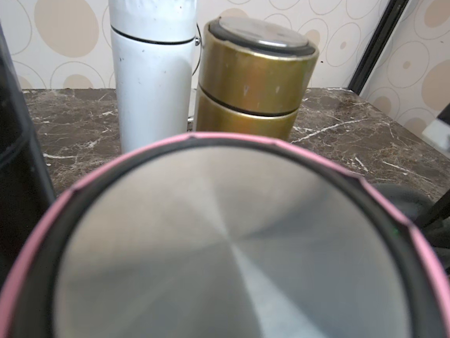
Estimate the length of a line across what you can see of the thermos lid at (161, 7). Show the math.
True size ≈ 5.8 cm
Edges: (109, 4), (196, 9)
Size in the image = √((196 - 109)² + (9 - 4)²) = 87 px
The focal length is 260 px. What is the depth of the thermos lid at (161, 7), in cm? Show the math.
Distance = focal length · true size / size in the image = 260 · 5.8 / 87 = 17.3 cm
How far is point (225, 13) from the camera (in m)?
0.564
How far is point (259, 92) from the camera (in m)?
0.130
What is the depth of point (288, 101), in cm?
13.8
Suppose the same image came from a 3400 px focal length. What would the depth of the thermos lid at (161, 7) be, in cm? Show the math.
Distance = focal length · true size / size in the image = 3400 · 5.8 / 87 = 226.7 cm
